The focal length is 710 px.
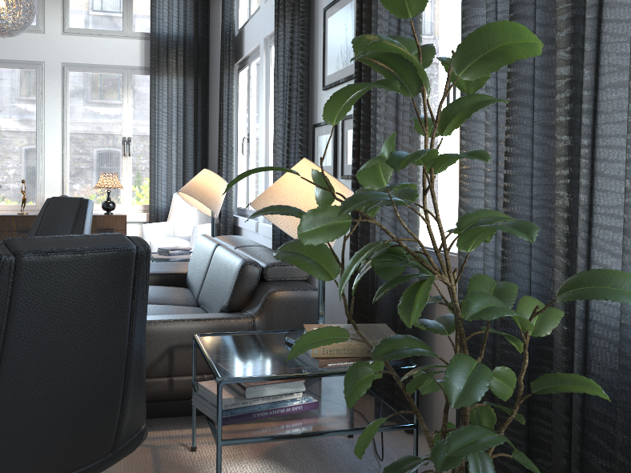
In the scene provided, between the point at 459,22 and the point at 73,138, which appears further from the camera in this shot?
the point at 73,138

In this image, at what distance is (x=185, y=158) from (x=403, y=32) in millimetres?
4694

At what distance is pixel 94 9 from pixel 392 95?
516 cm

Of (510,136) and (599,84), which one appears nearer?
(599,84)

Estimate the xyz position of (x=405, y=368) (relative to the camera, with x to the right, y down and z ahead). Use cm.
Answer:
(26, 38, 207)

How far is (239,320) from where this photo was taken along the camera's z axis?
266cm

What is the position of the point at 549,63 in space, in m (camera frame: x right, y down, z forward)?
(0.62, -0.46, 1.86)

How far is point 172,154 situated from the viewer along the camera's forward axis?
280 inches

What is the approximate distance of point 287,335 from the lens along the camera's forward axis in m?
2.39

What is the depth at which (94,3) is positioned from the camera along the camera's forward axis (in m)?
6.90

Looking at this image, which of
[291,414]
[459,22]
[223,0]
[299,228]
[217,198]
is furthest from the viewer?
[223,0]

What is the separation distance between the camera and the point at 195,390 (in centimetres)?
239

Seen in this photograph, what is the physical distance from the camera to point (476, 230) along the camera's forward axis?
4.47 ft

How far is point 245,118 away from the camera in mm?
6682

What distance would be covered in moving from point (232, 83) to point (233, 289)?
3946mm

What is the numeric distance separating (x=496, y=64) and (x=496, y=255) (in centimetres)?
85

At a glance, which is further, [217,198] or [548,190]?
[217,198]

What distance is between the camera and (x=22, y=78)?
677cm

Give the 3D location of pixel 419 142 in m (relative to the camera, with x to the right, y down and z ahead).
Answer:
(0.38, -0.35, 2.60)

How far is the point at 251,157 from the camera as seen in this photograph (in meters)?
6.35

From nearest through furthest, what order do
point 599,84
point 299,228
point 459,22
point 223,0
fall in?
point 299,228, point 599,84, point 459,22, point 223,0

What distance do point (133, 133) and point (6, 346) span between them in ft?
19.3

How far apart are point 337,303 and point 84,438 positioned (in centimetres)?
224
